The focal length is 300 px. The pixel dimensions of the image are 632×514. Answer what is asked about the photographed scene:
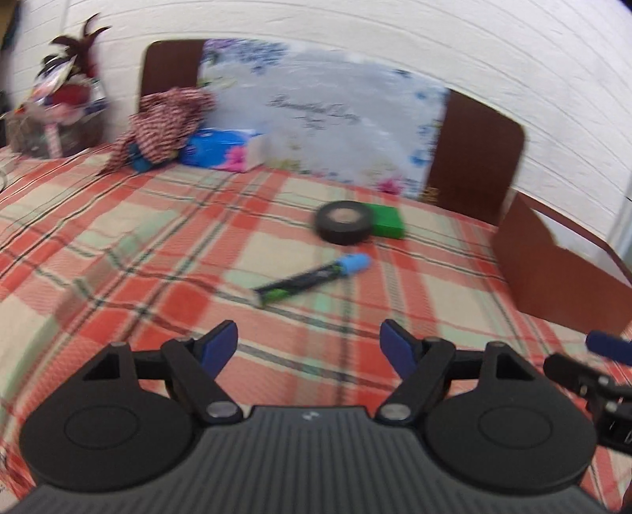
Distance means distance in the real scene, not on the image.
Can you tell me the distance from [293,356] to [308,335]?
0.03 m

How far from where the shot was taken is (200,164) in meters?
0.48

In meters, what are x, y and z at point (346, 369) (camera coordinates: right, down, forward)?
(0.027, 0.081, 0.196)

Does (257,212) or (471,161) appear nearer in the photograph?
(257,212)

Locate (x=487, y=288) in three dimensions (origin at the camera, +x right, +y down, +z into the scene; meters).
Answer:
(0.236, 0.043, 0.334)

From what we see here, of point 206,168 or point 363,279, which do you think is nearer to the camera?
point 363,279

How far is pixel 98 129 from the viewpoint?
521 millimetres

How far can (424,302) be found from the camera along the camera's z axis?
0.28 metres

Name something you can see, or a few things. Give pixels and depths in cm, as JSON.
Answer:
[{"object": "green block", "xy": [388, 222], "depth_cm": 38.5}, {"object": "marker", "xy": [314, 280], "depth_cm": 26.2}, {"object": "plaid tablecloth", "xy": [119, 253], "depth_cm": 23.9}]

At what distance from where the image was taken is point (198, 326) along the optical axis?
200 mm

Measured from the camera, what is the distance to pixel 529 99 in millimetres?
428

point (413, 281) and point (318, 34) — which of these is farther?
point (318, 34)

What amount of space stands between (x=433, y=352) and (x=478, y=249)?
41.4 cm

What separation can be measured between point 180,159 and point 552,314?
2.100ft

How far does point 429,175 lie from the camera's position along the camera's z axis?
0.53 m

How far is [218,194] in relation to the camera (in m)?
0.39

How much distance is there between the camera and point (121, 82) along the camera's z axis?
1.654 feet

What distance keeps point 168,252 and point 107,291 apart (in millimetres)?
77
